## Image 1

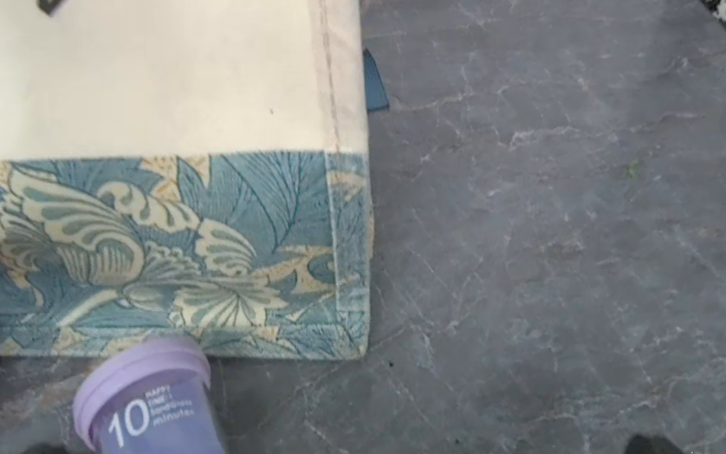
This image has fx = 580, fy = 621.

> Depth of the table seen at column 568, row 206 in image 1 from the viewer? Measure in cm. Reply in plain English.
The range from the camera to the table seen at column 568, row 206 in image 1 is 28.1 cm.
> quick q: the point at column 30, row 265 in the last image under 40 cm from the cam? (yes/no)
Yes
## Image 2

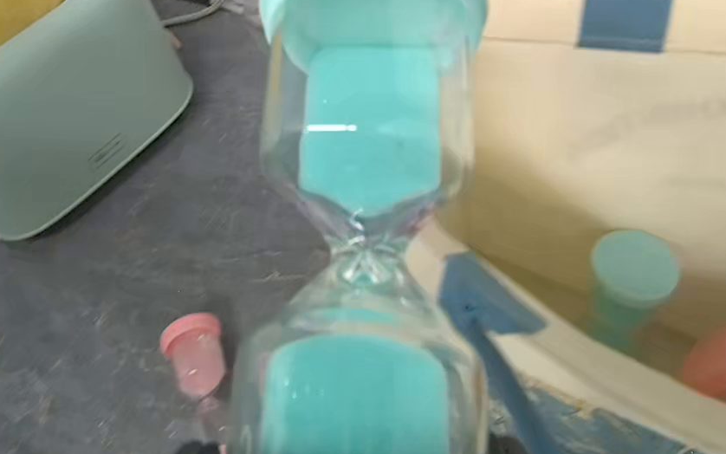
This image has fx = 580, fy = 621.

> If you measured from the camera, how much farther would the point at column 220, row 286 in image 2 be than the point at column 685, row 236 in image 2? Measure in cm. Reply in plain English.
Compared with the point at column 685, row 236 in image 2, the point at column 220, row 286 in image 2 is farther from the lens by 14.1 cm.
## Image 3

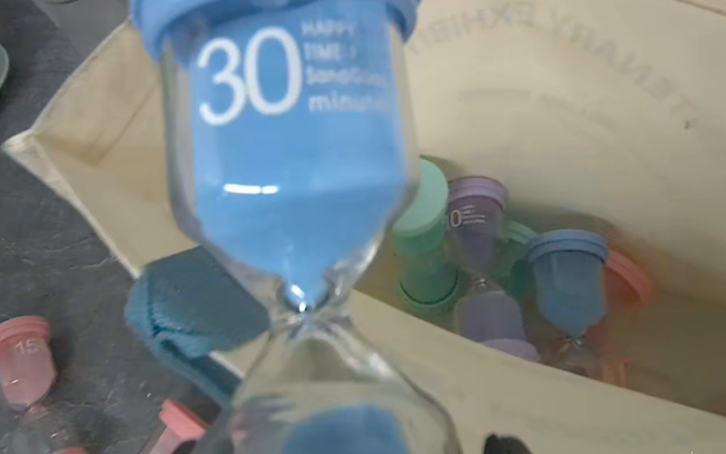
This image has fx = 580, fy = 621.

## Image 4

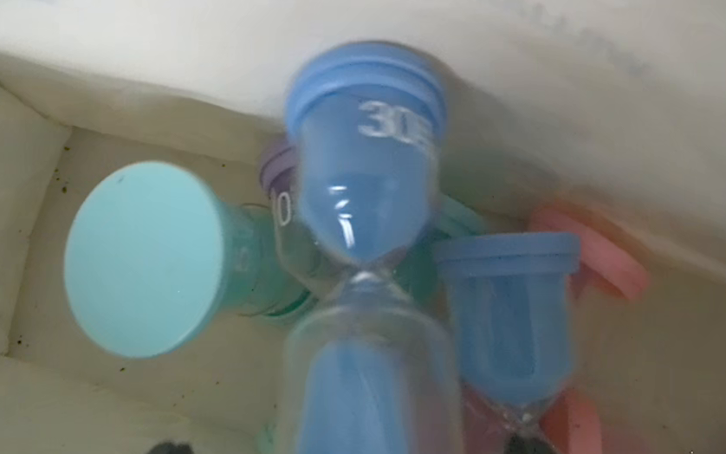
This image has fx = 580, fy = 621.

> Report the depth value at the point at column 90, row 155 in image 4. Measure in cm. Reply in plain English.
Along the camera's viewing axis, the point at column 90, row 155 in image 4 is 24.1 cm out.
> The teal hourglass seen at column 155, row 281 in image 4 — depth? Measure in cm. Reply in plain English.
From the lens, the teal hourglass seen at column 155, row 281 in image 4 is about 13.7 cm away.
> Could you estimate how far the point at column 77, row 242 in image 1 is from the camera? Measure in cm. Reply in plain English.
The z-distance from the camera to the point at column 77, row 242 in image 1 is 18.8 cm.
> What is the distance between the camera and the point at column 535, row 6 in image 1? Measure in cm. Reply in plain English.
Along the camera's viewing axis, the point at column 535, row 6 in image 1 is 39.1 cm out.
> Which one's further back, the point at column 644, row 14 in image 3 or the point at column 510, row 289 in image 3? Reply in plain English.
Between the point at column 510, row 289 in image 3 and the point at column 644, row 14 in image 3, the one that lies farther from the camera is the point at column 510, row 289 in image 3.
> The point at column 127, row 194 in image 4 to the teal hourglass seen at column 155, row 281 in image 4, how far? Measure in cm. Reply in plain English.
A string stretched from the point at column 127, row 194 in image 4 to the teal hourglass seen at column 155, row 281 in image 4 would measure 2.1 cm.
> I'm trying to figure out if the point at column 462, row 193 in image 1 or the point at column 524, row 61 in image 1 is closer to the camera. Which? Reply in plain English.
Looking at the point at column 462, row 193 in image 1 and the point at column 524, row 61 in image 1, the camera sits closer to the point at column 462, row 193 in image 1.
